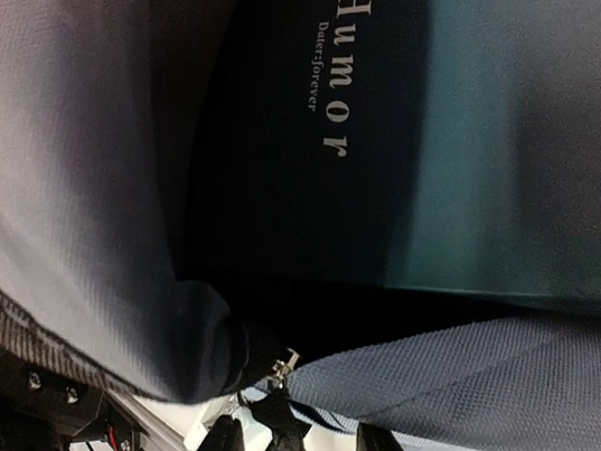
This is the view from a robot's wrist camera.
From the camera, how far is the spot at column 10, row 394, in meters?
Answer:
0.109
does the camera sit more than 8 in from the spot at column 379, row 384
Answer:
no
